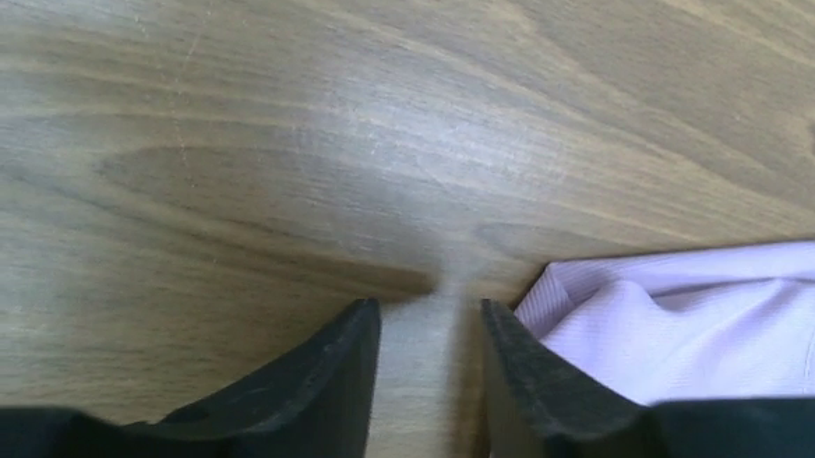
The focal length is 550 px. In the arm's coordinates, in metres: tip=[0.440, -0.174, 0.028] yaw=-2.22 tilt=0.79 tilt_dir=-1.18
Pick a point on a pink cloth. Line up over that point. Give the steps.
Pink cloth: at (783, 319)
Where the gripper would land: (414, 300)
Offset right in the picture ≈ 0.155 m
Offset up in the picture ≈ -0.028 m
Picture right, in the arm's axes = (cos(yaw), sin(yaw)) = (cos(-2.22), sin(-2.22)) = (-0.605, -0.797)
Picture up, in the arm's axes = (-sin(yaw), cos(yaw)) = (0.797, -0.605)
Move = offset right × picture right + offset up × picture up = 0.155 × (-0.605, -0.797) + (-0.028) × (0.797, -0.605) = (-0.116, -0.107) m
Target = tip + move = (0.440, -0.174) + (-0.116, -0.107) = (0.324, -0.281) m
Length of the move = √((-0.116)² + (-0.107)²) = 0.158 m
Lined up before moving (within 0.02 m)? 0.158 ≥ 0.02, so no
